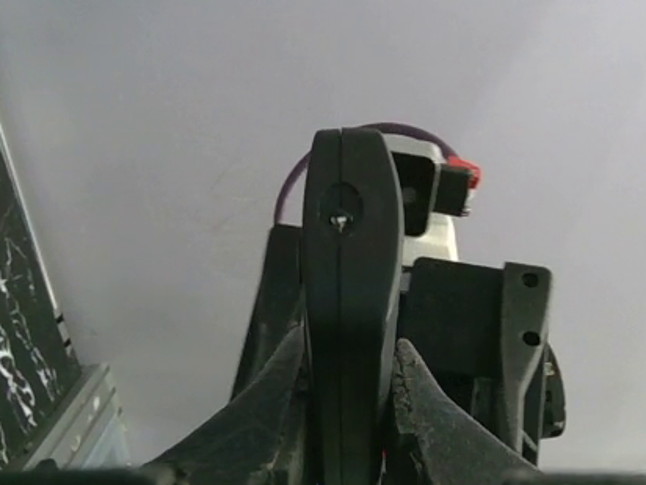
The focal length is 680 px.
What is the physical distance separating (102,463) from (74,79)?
430 mm

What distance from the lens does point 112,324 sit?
0.822m

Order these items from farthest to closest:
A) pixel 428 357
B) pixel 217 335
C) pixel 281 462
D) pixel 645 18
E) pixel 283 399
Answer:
pixel 217 335 → pixel 645 18 → pixel 428 357 → pixel 283 399 → pixel 281 462

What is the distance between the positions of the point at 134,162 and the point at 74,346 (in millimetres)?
242

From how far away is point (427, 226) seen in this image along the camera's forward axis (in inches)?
12.72

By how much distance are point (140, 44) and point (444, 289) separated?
55.5 centimetres

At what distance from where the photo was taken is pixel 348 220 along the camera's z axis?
0.092 metres

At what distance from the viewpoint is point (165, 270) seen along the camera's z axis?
0.799 meters

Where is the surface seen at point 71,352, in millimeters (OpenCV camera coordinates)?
(-289, 127, 794)

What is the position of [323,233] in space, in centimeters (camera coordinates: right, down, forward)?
(0.0, -0.1, 9.1)

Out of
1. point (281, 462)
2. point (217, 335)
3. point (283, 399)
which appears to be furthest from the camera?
point (217, 335)

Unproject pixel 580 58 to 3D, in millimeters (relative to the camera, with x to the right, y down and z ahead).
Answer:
(277, -197, 717)

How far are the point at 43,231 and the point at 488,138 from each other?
51.2cm

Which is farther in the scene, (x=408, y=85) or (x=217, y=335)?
(x=217, y=335)

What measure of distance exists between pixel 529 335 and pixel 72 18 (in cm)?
63.8

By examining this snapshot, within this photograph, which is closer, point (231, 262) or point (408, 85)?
point (408, 85)

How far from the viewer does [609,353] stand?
0.838 metres

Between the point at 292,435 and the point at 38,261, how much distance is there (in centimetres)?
70.3

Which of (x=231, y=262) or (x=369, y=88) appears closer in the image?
(x=369, y=88)

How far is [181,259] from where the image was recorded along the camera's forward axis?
796 millimetres

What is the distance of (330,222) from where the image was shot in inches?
3.61

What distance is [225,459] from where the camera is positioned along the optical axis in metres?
0.081

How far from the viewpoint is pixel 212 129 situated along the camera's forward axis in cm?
75.4
